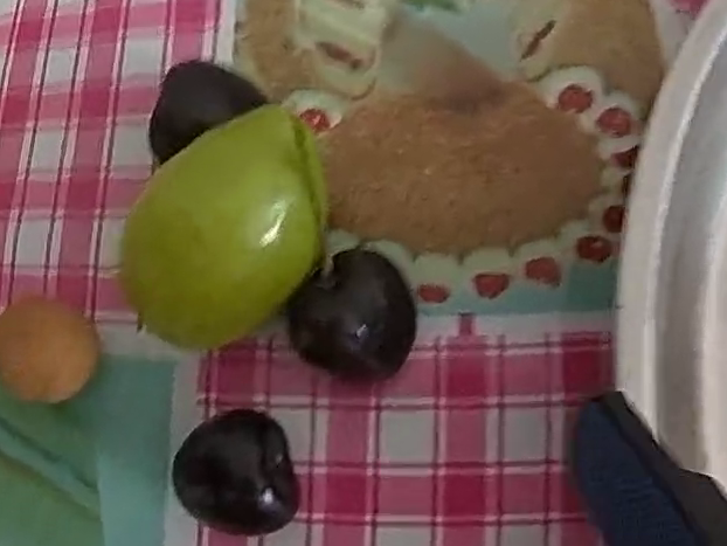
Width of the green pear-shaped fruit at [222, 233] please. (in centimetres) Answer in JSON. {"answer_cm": 4.8}
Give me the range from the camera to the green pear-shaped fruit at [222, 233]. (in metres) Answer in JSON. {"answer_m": 0.136}
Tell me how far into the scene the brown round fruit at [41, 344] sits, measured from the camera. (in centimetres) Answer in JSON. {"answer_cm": 15.3}
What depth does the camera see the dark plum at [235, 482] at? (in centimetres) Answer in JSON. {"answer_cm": 13.4}
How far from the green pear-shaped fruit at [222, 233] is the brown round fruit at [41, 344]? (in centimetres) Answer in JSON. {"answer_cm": 5.3}
